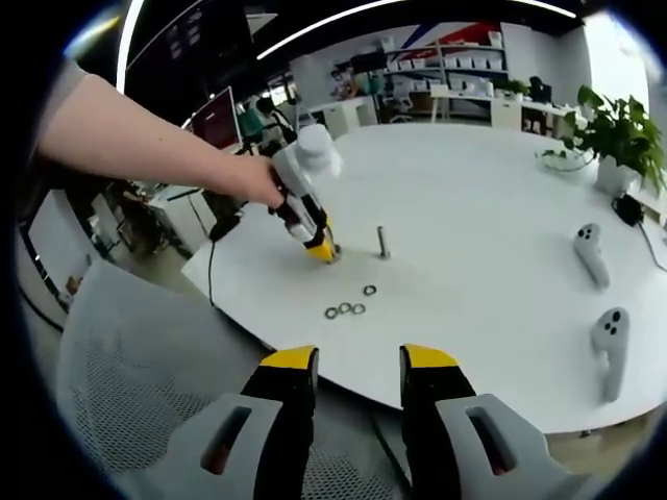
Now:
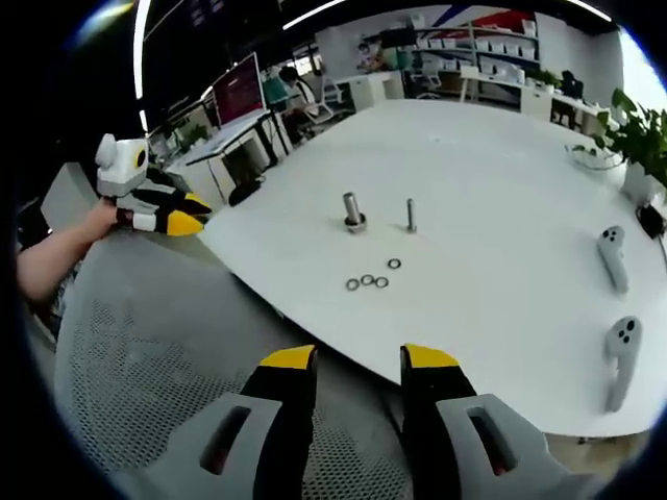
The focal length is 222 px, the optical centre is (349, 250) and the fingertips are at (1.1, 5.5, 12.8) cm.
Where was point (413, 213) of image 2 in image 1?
[384, 239]
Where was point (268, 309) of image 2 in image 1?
[255, 343]
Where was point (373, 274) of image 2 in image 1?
[350, 302]
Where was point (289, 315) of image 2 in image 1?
[275, 346]
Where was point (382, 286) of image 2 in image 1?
[359, 313]
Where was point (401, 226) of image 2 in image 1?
[374, 253]
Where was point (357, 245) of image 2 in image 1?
[334, 275]
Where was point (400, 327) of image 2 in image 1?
[383, 349]
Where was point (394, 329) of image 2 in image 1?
[377, 352]
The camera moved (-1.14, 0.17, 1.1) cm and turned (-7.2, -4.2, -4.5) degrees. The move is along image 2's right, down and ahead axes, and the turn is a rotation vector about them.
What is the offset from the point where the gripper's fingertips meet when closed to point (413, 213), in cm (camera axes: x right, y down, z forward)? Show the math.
In image 1: (384, 239)
Lens distortion: small
With the camera's turn undone = (384, 239) rotated by (7.2, 4.2, 4.5) degrees = (403, 214)
Shift in x = 403 − 413 = -10 px
Pixels from centre = 403 − 349 = 54 px
Depth = (focal length × move right − pixels from centre × move ahead) ÷ shift = (222 × (-1.14) − 54 × 1.1) ÷ (-10) = (-253.08 − 59.4) ÷ (-10) = -312.48 ÷ (-10) = 31.2 cm
Right of the camera ≈ 9.3 cm
Down from the camera ≈ -5.6 cm
Offset = (right, down, depth) − fingertips = (9.3, -5.6, 31.2) − (1.1, 5.5, 12.8) = (8.2, -11.1, 18.4) cm
Would closing now pinch that exact spot? no
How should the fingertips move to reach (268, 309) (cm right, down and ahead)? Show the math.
In image 1: (255, 343)
Lens distortion: too large to triangulate
Estimated depth ≈ 32.8 cm
Right of the camera ≈ -13.0 cm
Down from the camera ≈ 9.4 cm
Offset = (right, down, depth) − fingertips = (-13.0, 9.4, 32.8) − (1.1, 5.5, 12.8) = (-14.1, 3.9, 20.0) cm
Would closing now pinch that exact spot? no
